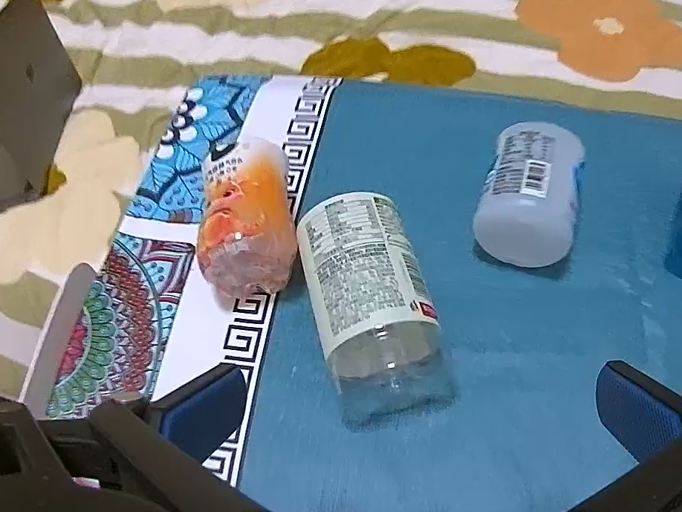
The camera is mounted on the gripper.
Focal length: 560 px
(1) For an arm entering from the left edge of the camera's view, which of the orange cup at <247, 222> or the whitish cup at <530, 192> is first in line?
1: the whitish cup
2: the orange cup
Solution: 2: the orange cup
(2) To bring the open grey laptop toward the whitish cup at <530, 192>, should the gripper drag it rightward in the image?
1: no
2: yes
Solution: 2: yes
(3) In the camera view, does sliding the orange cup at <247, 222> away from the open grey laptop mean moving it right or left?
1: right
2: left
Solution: 1: right
